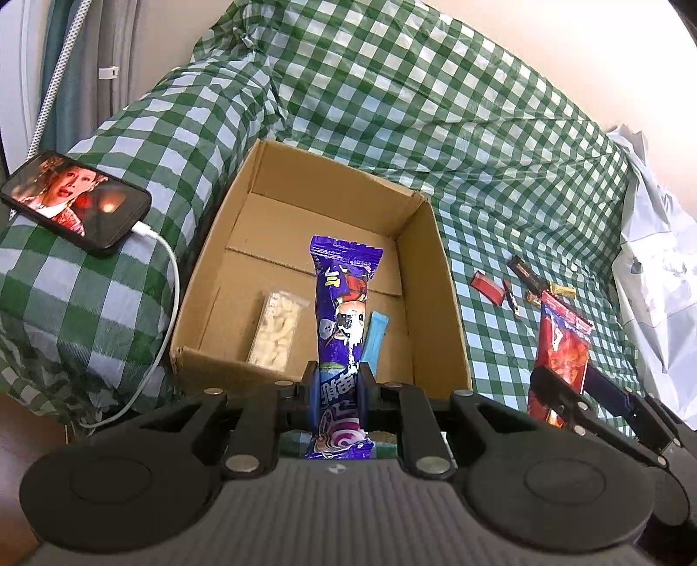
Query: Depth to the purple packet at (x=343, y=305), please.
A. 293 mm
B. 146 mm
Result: B
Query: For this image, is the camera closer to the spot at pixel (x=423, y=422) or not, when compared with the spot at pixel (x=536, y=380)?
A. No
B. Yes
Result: B
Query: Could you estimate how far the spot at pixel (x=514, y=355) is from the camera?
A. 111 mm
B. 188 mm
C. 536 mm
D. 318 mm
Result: C
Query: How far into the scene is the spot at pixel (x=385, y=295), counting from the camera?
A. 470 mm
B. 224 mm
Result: A
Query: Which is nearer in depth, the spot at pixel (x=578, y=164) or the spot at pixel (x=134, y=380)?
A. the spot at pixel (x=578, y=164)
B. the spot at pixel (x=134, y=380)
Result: B
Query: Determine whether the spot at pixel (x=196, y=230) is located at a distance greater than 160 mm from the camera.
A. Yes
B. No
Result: A
